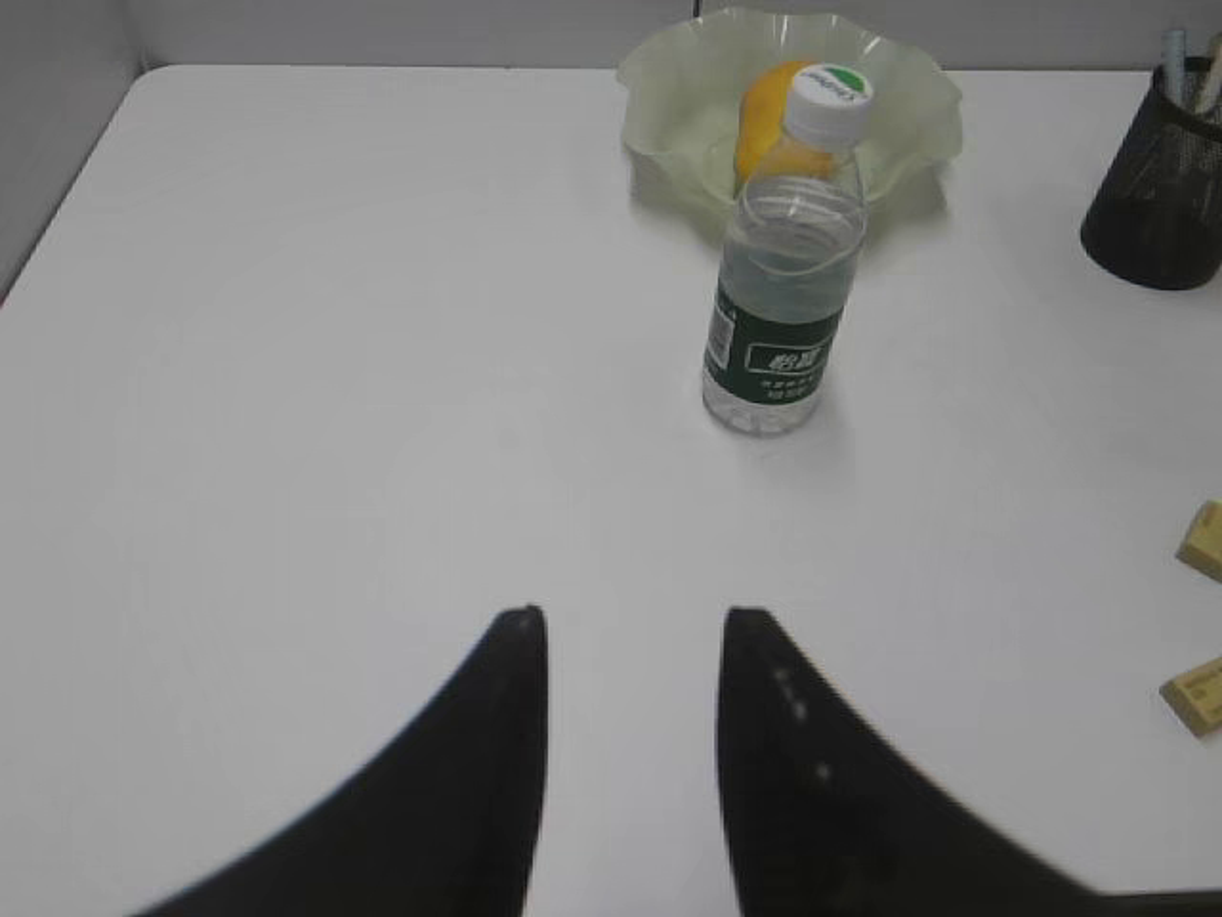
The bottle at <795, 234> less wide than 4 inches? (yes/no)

yes

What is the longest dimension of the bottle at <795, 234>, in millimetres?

167 millimetres

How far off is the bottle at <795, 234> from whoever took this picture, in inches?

14.7 inches

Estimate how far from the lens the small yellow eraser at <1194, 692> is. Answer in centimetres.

36.3 centimetres

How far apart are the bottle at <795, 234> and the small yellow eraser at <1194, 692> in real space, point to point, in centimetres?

23.3 centimetres

